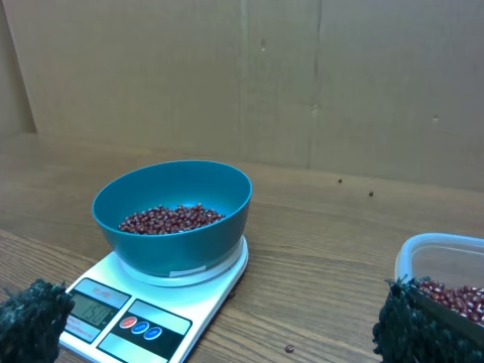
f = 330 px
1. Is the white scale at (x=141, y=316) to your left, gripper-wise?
Yep.
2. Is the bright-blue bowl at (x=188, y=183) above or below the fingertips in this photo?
The bright-blue bowl at (x=188, y=183) appears above the fingertips in the photo.
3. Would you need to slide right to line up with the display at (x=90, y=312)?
Nope.
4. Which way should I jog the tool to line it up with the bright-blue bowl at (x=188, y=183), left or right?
Left, as far as I can tell.
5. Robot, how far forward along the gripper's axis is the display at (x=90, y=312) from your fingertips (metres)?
0.162 metres more.
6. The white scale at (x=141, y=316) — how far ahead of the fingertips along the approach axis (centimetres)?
Around 15.3 centimetres to go.
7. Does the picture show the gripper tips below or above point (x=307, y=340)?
In the picture, the gripper tips are above point (x=307, y=340).
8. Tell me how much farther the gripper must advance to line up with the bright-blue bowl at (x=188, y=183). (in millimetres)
Around 317 millimetres forward.
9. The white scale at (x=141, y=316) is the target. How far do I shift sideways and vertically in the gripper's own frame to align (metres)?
Go 0.081 metres left and 0.172 metres down.
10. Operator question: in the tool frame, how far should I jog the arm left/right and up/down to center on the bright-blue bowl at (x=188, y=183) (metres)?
It's 0.053 metres left and 0.111 metres down.
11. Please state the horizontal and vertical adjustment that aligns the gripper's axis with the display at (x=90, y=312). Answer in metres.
It's 0.134 metres left and 0.177 metres down in the gripper's frame.
